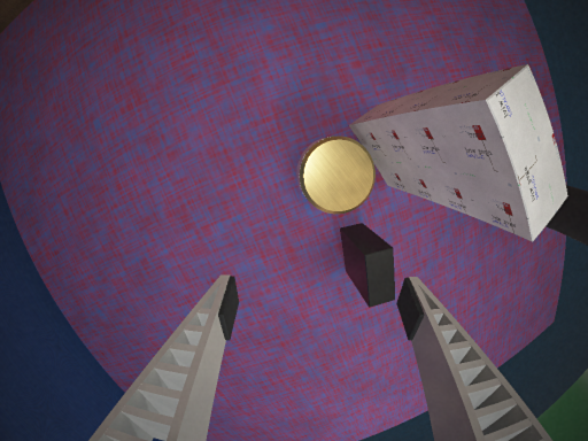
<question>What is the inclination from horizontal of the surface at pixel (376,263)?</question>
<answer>Approx. 0 degrees.</answer>
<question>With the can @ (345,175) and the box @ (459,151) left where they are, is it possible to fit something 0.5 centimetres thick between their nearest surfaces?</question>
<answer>Yes.</answer>
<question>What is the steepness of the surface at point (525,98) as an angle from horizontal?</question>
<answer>Approx. 0 degrees.</answer>
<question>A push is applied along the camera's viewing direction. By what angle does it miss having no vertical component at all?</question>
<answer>Approx. 74 degrees.</answer>
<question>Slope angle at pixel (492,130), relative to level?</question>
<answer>Approx. 89 degrees.</answer>
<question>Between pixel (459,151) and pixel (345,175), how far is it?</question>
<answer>Approx. 15.1 centimetres.</answer>
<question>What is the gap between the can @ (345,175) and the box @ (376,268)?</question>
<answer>Approx. 2.6 centimetres.</answer>
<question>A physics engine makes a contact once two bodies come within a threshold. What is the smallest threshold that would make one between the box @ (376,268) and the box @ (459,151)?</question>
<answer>Approx. 5.7 centimetres.</answer>
